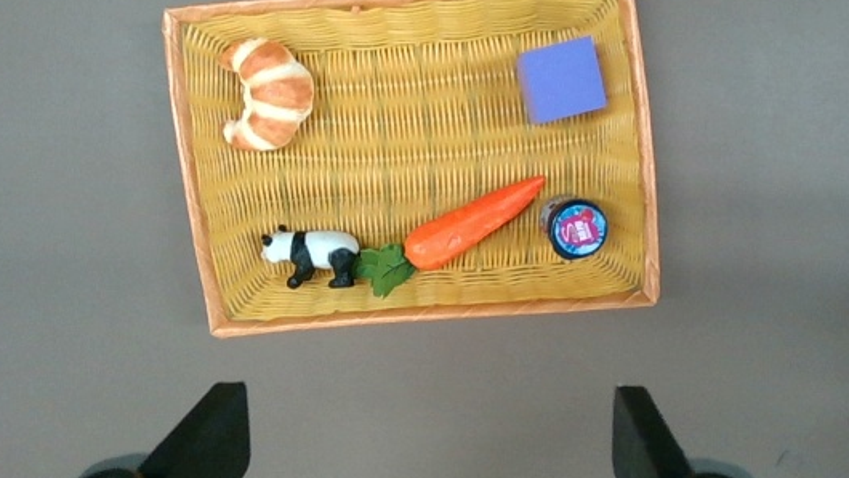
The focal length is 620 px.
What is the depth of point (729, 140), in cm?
58.8
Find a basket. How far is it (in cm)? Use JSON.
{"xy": [417, 129], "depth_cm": 58.5}
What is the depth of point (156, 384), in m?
0.608
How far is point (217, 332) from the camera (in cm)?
54.1
